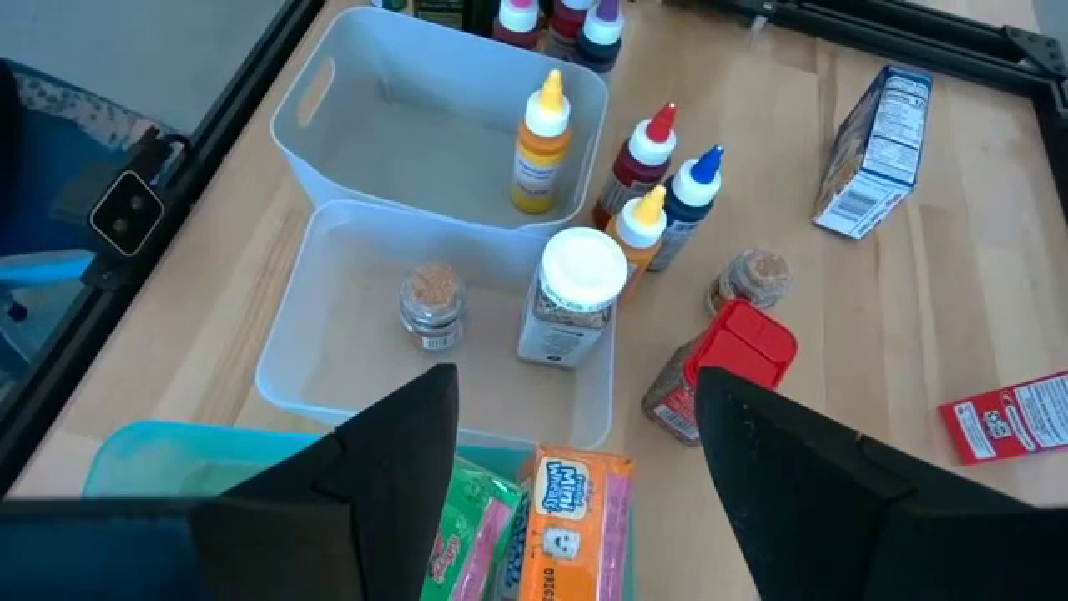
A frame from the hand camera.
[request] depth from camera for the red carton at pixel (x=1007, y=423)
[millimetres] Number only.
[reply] 341
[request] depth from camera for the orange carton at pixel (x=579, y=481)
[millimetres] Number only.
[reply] 209
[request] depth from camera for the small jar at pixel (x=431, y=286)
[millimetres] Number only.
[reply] 311
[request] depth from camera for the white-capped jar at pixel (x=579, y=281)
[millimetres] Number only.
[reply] 272
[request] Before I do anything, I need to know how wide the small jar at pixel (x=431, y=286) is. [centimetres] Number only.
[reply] 3.7
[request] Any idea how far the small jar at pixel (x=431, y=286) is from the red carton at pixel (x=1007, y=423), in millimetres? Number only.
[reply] 371
